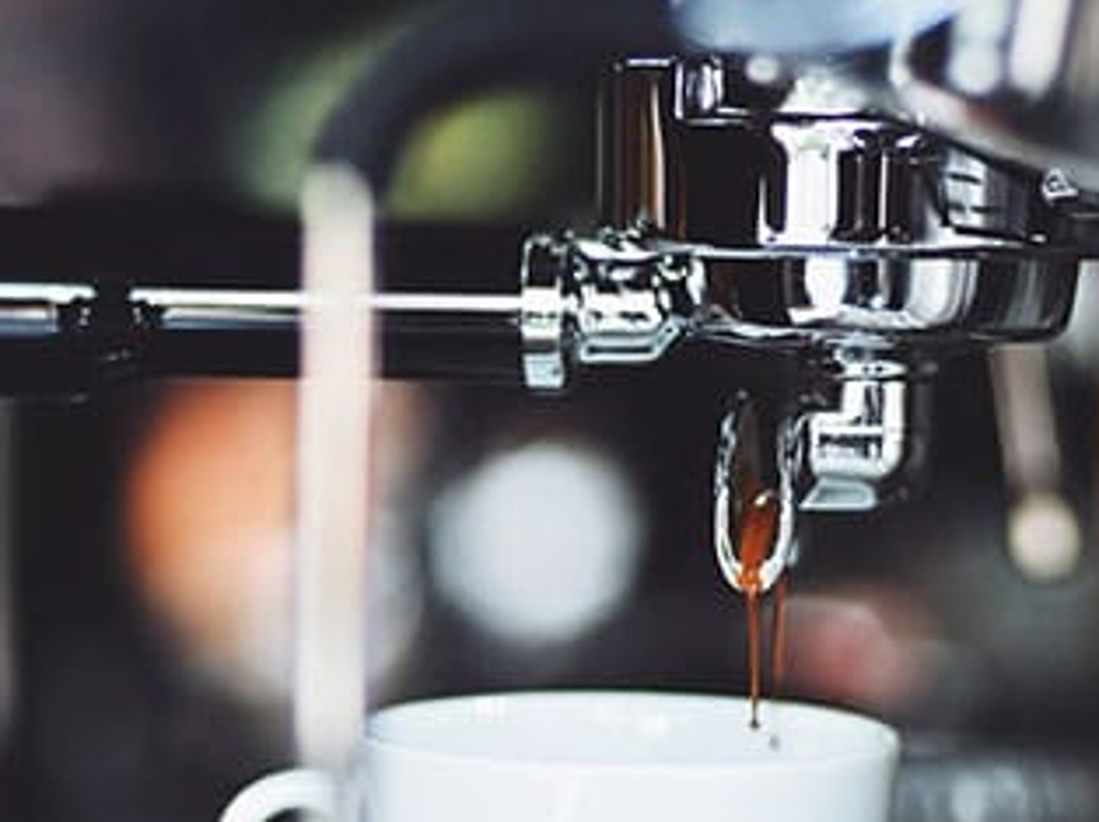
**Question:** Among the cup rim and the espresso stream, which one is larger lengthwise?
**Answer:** The cup rim

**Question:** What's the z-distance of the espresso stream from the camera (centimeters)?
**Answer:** Approximately 65.8 cm

